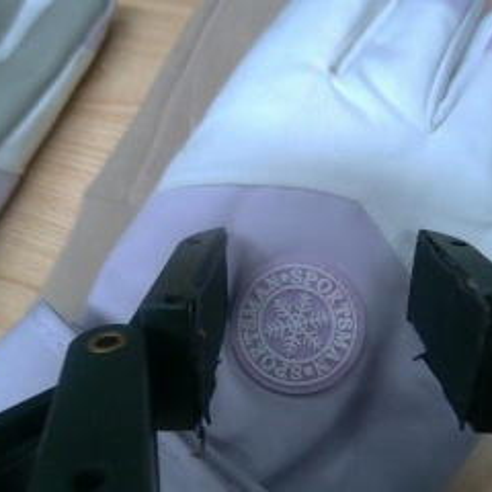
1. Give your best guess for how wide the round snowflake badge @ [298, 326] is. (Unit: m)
0.029 meters
